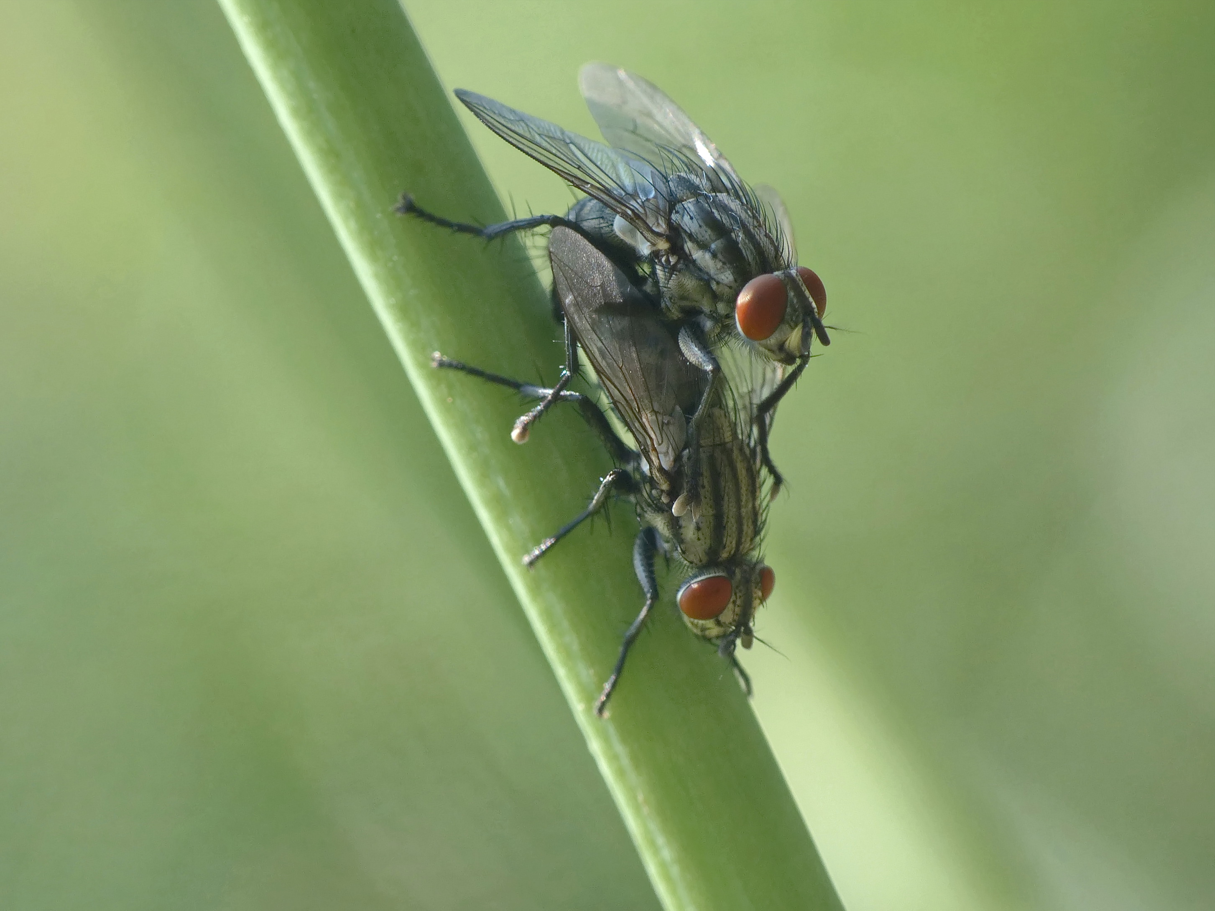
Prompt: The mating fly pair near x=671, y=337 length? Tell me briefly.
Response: I'd put the mating fly pair near x=671, y=337 at 0.5 inches.

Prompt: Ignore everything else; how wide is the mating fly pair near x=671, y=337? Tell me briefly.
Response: 0.3 inches, roughly.

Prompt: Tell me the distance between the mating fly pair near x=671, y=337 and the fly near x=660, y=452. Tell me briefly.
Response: Best guess: 0.1 inches.

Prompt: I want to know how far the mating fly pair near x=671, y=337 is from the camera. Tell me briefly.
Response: I'd say 1.0 inches.

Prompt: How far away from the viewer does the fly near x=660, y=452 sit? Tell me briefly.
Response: Around 1.0 inches.

